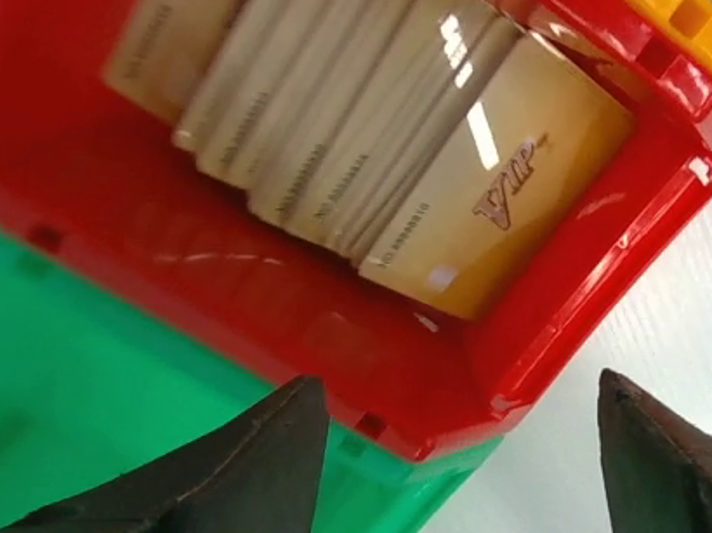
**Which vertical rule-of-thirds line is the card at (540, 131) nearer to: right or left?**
Right

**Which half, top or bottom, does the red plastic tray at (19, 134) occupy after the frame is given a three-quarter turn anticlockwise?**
Top

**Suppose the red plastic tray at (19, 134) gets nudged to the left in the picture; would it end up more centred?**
No

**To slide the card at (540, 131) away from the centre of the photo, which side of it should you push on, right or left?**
Left

